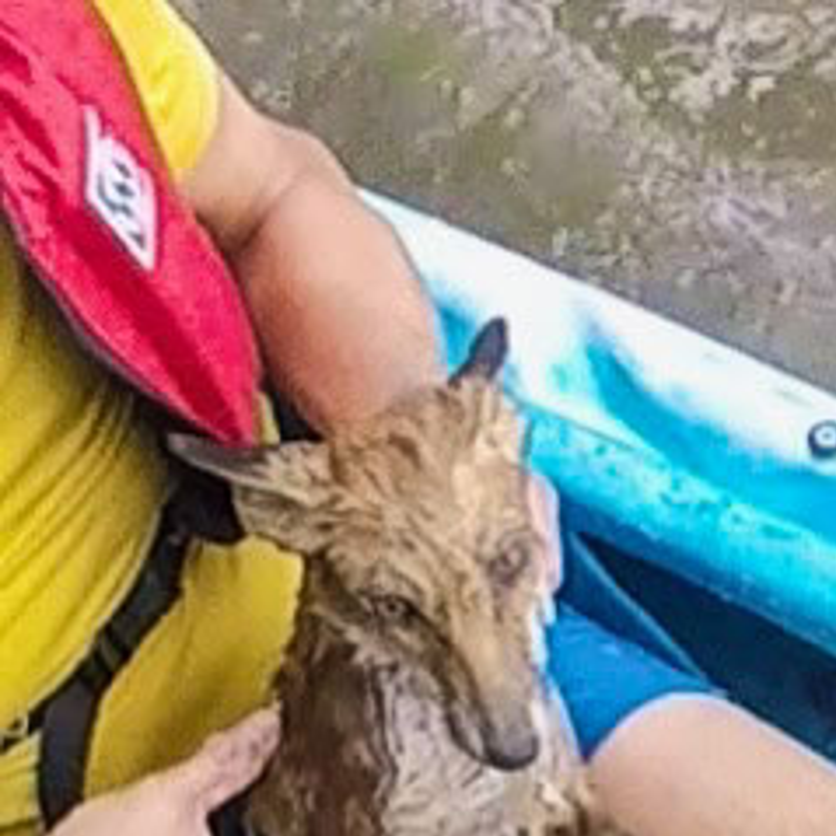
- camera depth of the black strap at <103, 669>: 266.6 cm
